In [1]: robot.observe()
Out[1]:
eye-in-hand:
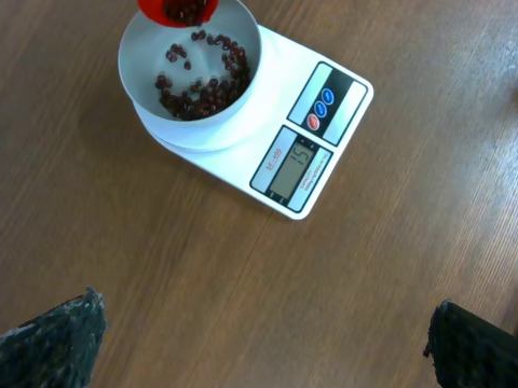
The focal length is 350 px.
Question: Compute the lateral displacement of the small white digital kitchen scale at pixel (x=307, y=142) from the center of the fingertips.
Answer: 3.3 cm right

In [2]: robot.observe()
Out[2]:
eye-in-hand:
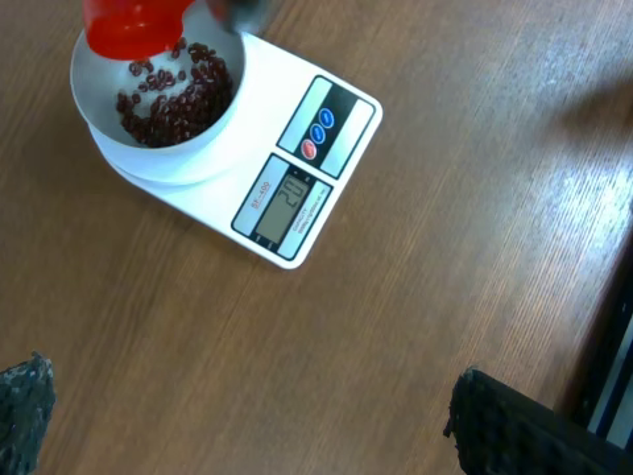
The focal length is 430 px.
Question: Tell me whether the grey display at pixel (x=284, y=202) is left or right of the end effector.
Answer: right

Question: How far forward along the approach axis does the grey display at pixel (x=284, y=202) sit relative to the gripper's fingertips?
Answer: 24.1 cm

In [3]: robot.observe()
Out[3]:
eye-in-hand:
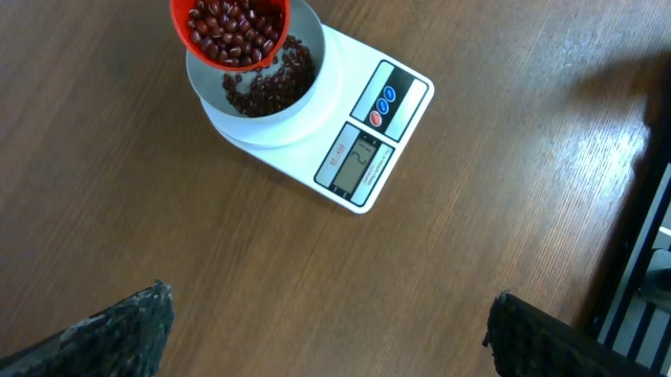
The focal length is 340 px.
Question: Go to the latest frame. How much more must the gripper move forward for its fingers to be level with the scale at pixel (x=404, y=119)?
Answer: 26.4 cm

